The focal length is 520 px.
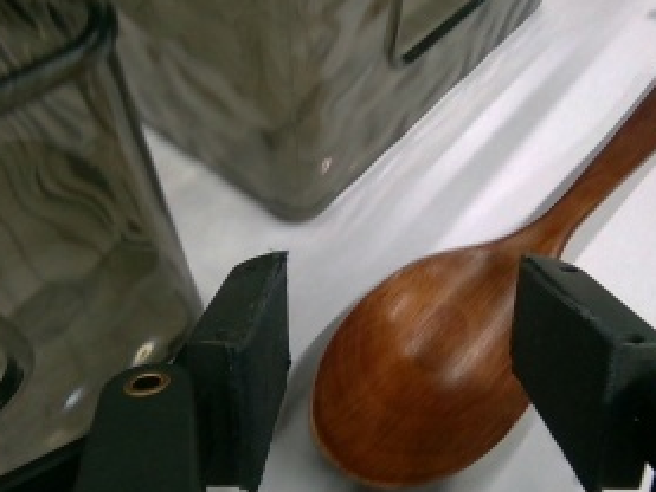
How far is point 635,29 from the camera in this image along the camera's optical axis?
0.644 ft

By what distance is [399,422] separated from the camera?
0.313ft

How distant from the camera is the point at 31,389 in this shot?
0.088 m

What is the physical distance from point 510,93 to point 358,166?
0.220ft

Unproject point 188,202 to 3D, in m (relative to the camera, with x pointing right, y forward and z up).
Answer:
(-0.039, 0.147, 0.012)

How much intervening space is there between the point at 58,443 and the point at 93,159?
61mm

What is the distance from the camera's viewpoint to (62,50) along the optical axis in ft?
0.208

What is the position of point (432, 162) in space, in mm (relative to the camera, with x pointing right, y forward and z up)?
(32, 156, 26)

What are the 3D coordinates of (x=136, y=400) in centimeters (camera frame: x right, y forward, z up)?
(-2.3, 6.1, -1.8)

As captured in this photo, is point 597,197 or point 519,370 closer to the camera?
point 519,370

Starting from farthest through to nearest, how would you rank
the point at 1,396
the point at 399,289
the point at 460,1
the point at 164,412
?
the point at 460,1
the point at 399,289
the point at 1,396
the point at 164,412

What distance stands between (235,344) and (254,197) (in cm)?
8.4

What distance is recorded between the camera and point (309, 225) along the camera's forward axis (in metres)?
0.143

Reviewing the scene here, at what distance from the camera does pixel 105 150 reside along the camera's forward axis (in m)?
0.074

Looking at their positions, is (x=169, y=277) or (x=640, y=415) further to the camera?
(x=169, y=277)

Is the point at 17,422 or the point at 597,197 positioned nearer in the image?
the point at 17,422

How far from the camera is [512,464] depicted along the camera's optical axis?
4.14 inches

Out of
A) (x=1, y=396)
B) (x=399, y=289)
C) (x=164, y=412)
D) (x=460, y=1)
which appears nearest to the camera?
(x=164, y=412)

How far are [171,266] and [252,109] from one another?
4.0 cm

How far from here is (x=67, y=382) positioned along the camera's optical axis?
95 millimetres

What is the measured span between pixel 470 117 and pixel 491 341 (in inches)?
3.56

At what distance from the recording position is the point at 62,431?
0.334ft

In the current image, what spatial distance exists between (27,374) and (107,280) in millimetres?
20
